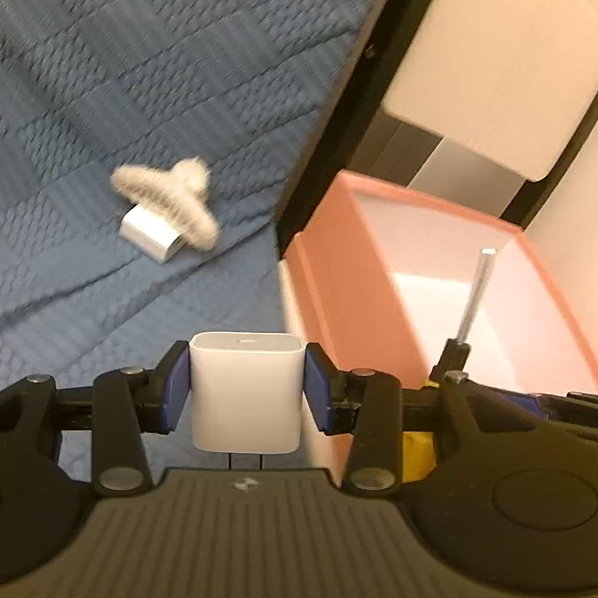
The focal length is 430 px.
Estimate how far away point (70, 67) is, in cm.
31.4
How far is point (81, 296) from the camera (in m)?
0.337
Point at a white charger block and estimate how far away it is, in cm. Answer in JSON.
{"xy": [247, 377], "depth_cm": 13.5}
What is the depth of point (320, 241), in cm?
41.2
